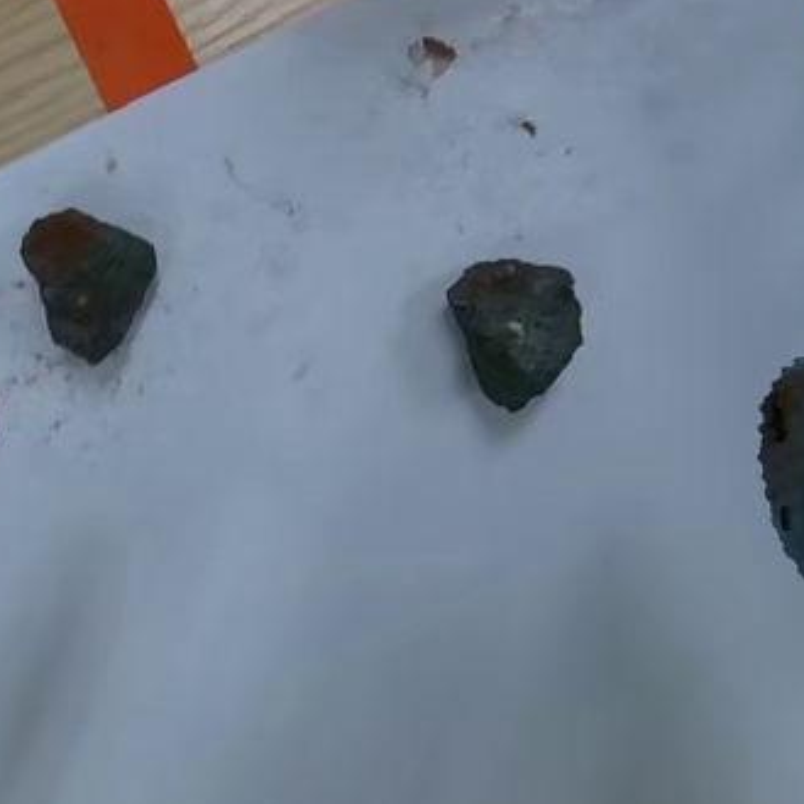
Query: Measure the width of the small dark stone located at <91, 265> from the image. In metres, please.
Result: 0.024
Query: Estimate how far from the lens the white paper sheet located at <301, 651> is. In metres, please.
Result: 0.197
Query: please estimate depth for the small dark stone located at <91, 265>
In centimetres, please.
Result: 17.6
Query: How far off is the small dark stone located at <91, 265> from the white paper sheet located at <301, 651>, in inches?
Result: 3.5
